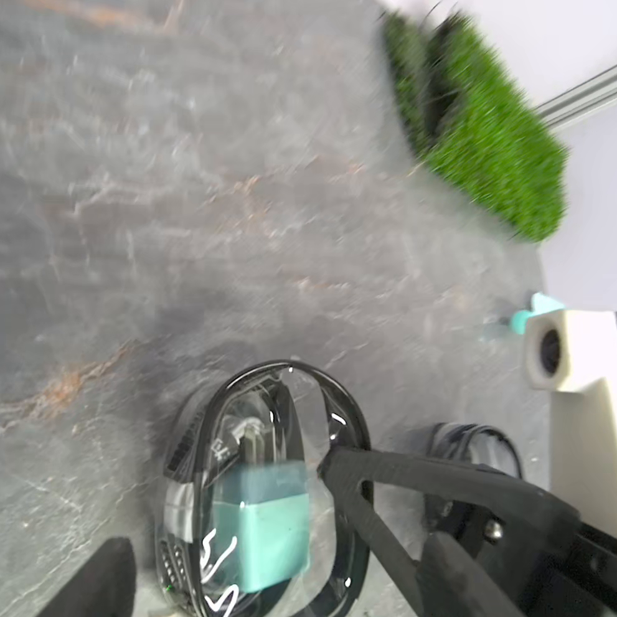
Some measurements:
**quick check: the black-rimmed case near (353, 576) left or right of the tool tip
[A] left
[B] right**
[B] right

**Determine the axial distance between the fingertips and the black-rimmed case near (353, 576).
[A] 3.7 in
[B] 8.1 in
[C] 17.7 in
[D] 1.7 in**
[D] 1.7 in

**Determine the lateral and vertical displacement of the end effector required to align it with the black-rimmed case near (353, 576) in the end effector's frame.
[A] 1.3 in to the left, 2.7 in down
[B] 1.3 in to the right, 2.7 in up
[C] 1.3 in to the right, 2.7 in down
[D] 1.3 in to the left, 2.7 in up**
[C] 1.3 in to the right, 2.7 in down

